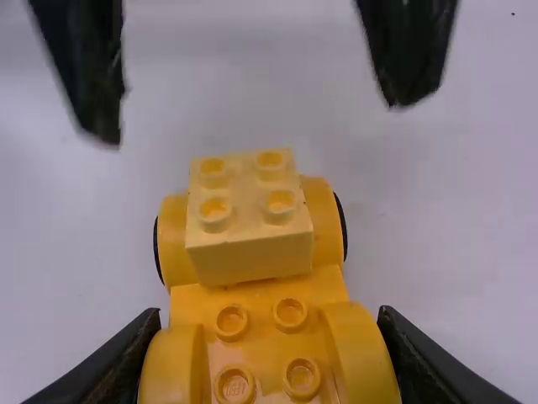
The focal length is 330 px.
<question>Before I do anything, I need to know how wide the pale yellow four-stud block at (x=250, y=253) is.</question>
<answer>3.2 cm</answer>
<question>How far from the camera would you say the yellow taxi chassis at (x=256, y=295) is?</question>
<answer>9.3 cm</answer>
